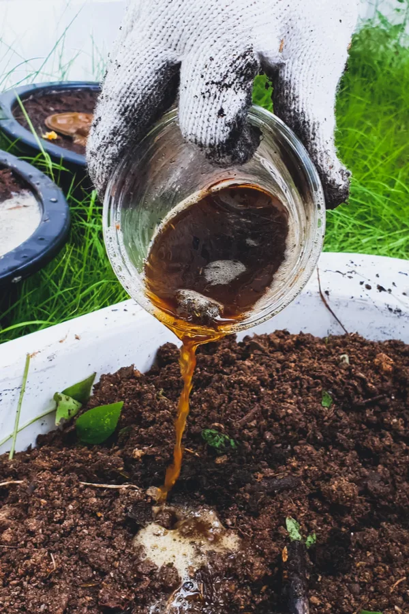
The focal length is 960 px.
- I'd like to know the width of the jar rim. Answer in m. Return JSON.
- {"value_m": 0.087}
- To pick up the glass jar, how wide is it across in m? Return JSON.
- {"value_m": 0.086}
